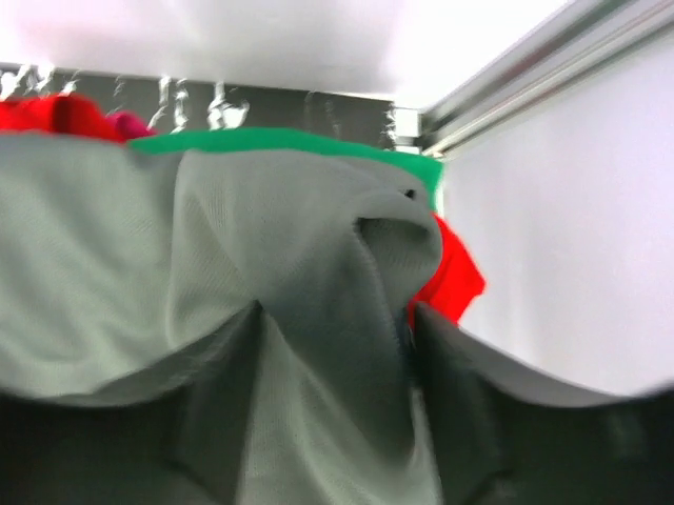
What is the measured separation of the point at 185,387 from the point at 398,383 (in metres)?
0.07

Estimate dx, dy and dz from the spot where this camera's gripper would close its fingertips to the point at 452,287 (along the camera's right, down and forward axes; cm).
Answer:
(4.8, -0.6, 2.4)

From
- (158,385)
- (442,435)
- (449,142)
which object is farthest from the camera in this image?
(449,142)

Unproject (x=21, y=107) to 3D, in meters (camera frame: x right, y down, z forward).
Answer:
(-0.155, -0.073, 0.198)

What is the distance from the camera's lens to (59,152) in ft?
0.53

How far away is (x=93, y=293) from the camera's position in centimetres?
16.7

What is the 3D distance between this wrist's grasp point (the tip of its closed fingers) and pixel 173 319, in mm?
61

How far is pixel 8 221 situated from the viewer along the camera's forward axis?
158mm

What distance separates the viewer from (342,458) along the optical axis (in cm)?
13.5

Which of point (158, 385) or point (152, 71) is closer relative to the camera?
point (158, 385)

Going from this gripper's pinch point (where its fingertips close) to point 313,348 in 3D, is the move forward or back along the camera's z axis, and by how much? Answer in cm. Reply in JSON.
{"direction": "back", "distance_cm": 2.6}

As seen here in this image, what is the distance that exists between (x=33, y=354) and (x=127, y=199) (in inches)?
2.97

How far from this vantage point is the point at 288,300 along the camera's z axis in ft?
0.40

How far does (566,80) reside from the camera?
21.8 cm

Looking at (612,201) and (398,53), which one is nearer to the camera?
(612,201)

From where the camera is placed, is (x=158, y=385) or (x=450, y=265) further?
(x=450, y=265)

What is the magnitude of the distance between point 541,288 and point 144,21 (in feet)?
0.86

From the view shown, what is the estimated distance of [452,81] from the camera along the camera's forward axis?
0.28 m

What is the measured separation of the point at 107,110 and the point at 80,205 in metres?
0.12

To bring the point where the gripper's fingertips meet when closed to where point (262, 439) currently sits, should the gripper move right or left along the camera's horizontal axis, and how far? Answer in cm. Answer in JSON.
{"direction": "left", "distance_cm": 2.6}

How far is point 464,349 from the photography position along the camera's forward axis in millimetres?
97

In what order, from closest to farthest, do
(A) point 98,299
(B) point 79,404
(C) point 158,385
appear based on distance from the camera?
(B) point 79,404 < (C) point 158,385 < (A) point 98,299

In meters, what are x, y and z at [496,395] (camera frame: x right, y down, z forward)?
(0.026, 0.023, 0.069)

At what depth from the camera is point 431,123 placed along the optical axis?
32.4 centimetres

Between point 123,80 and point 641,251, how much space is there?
0.993ft

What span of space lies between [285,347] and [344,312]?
0.98 inches

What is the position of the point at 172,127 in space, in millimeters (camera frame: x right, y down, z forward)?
(-108, -83, 262)
